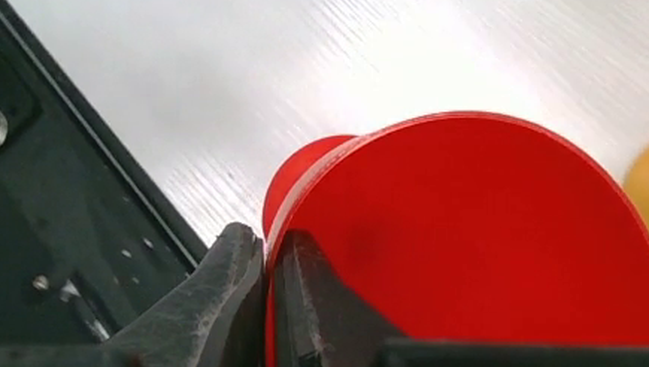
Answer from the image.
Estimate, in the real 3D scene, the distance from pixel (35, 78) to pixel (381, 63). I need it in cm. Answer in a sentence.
Pixel (35, 78) and pixel (381, 63) sit about 22.1 centimeters from each other.
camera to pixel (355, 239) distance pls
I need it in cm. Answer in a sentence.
The range from the camera to pixel (355, 239) is 13.9 centimeters.
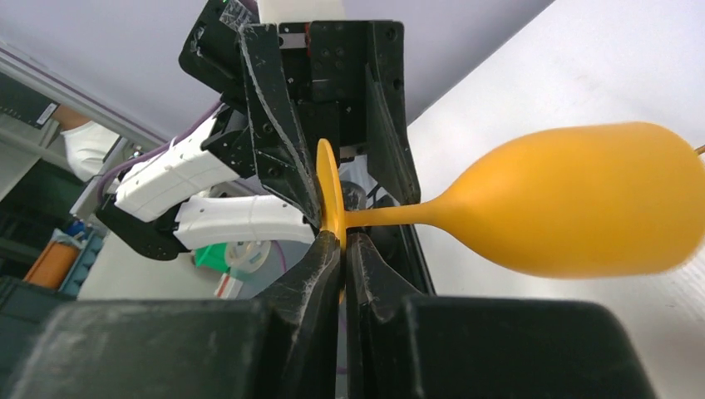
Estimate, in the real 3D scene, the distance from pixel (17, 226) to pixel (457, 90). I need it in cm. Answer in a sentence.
Pixel (17, 226) and pixel (457, 90) sit about 294.8 centimeters from each other.
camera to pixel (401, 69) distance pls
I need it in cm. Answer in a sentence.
The range from the camera to pixel (401, 69) is 23.0 centimeters.
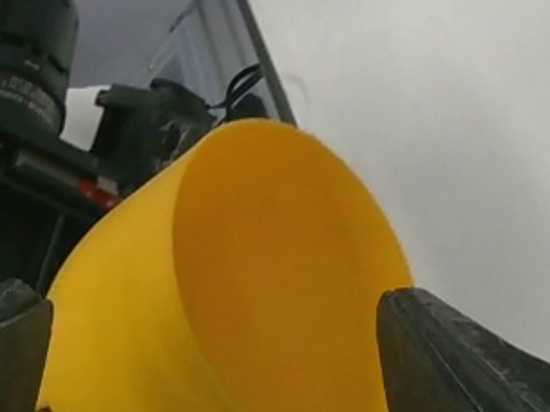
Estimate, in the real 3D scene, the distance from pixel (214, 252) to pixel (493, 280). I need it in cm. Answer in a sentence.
Pixel (214, 252) and pixel (493, 280) sit about 30.6 centimeters from each other.
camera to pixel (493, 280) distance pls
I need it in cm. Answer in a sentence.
The range from the camera to pixel (493, 280) is 45.1 centimeters.
